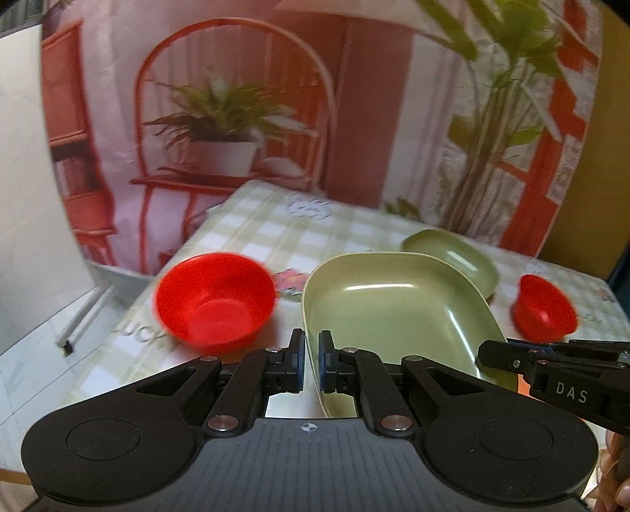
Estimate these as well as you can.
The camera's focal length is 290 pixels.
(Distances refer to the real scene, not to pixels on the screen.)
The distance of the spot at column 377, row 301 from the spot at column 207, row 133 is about 46.9 cm.
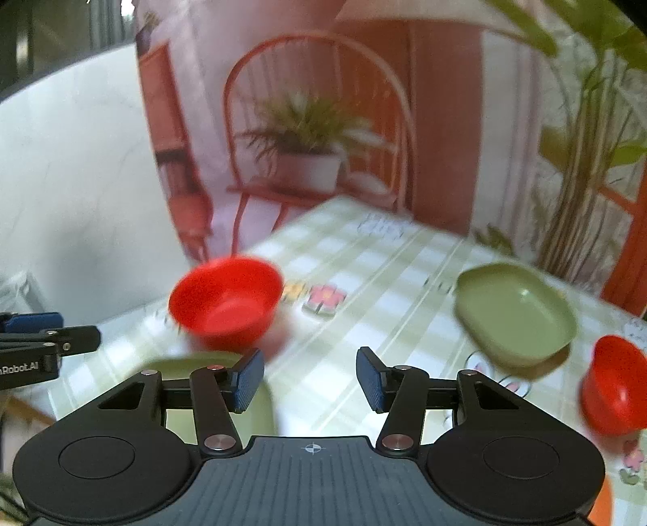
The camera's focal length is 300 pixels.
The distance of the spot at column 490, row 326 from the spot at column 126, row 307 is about 130.1 cm.
